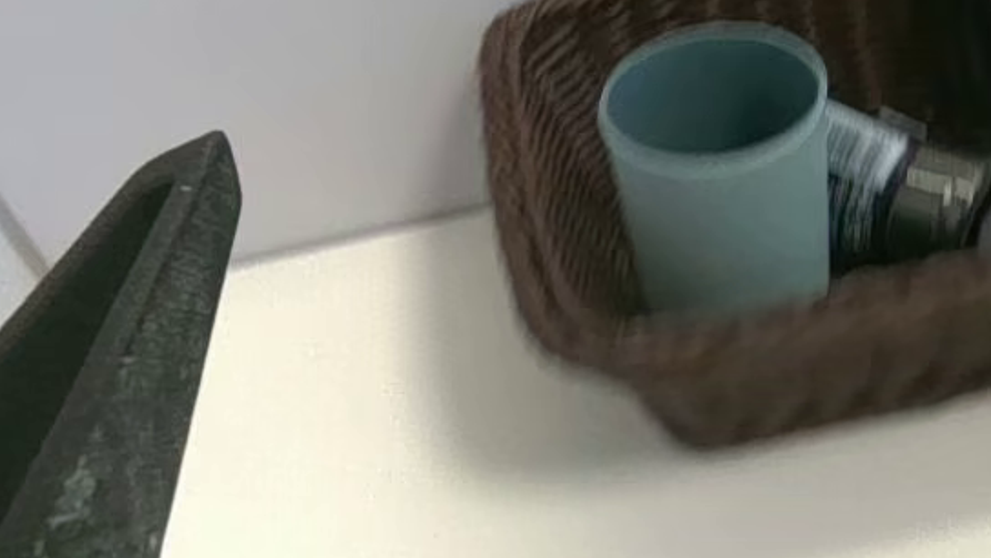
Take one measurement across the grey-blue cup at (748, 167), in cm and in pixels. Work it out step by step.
True size ≈ 6.6 cm
Endpoints: (613, 170), (826, 166)
Size in pixels = √((826 - 613)² + (170 - 166)²) = 213 px
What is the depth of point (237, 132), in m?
0.506
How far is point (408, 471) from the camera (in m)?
0.442
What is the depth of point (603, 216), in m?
0.481
